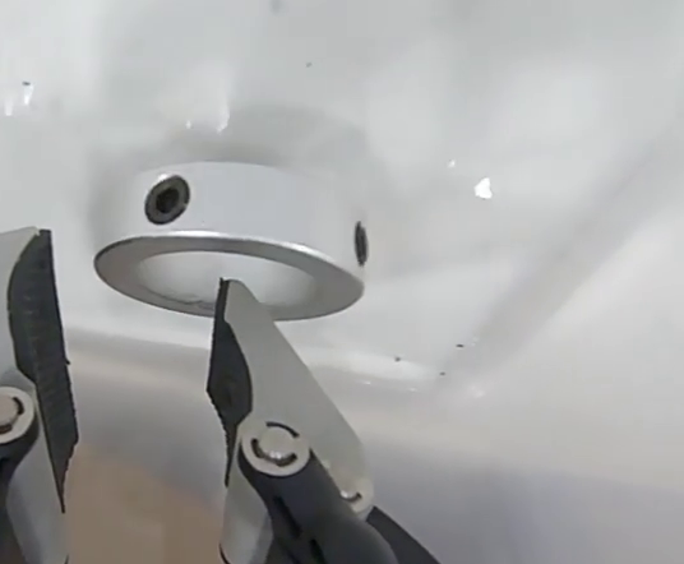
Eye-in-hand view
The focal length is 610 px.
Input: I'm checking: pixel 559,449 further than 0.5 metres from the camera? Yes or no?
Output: no
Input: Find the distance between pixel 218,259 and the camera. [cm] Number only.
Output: 12.2
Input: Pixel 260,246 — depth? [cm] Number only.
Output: 11.1
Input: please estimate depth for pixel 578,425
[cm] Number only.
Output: 19.8
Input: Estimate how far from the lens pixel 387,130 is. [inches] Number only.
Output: 4.6
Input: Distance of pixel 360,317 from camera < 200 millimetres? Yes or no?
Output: yes
